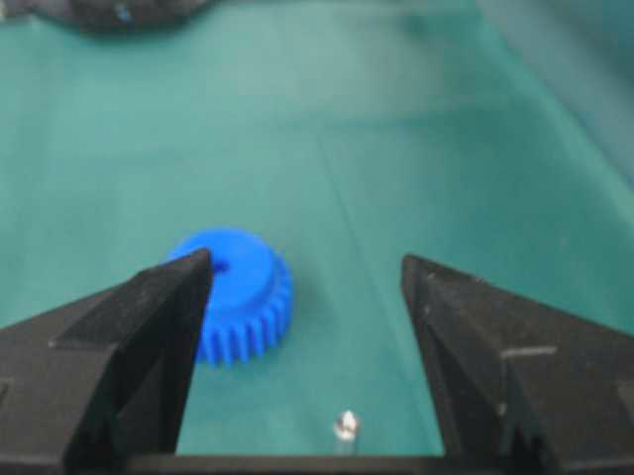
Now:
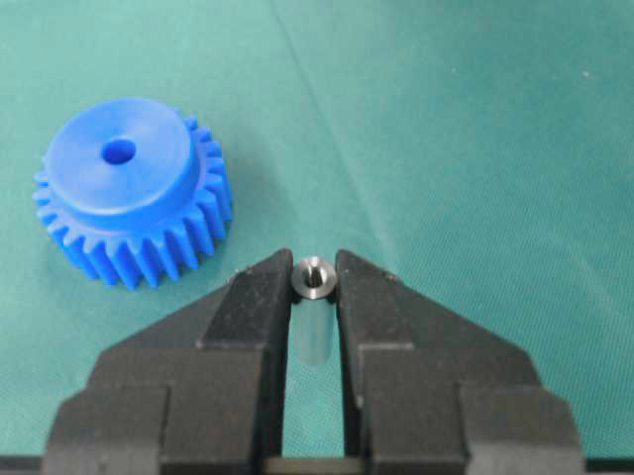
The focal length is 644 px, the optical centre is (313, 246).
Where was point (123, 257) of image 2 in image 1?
[214, 341]
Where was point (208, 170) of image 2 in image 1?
[280, 283]
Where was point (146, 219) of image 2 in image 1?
[234, 313]
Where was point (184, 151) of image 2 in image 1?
[266, 268]
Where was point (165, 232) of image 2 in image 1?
[246, 325]
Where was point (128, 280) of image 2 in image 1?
[213, 359]
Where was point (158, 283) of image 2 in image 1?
[233, 364]
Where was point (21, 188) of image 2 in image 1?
hidden
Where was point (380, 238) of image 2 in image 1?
[401, 345]
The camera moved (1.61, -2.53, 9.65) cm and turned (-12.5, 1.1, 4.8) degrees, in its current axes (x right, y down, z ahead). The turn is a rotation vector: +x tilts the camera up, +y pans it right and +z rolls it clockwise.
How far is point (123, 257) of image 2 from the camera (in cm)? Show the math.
Match in image 1: (214, 341)
Lens distortion: small
Without the rotation = (214, 341) rotated by (12.5, -1.1, -4.8) degrees = (205, 208)
Shift in x = 205 − 123 = 82 px
Pixels from centre = 205 − 313 = -108 px
Depth = (focal length × move right − pixels from centre × move ahead) ÷ shift = (644 × 1.61 − (-108) × 9.65) ÷ 82 = (1036.84 − (-1042.2)) ÷ 82 = 2079.04 ÷ 82 = 25.4 cm
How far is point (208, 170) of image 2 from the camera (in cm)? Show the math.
Match in image 1: (280, 283)
Lens distortion: small
Without the rotation = (280, 283) rotated by (12.5, -1.1, -4.8) degrees = (264, 145)
Shift in x = 264 − 208 = 56 px
Pixels from centre = 264 − 313 = -49 px
Depth = (focal length × move right − pixels from centre × move ahead) ÷ shift = (644 × 1.61 − (-49) × 9.65) ÷ 56 = (1036.84 − (-472.85)) ÷ 56 = 1509.69 ÷ 56 = 27.0 cm
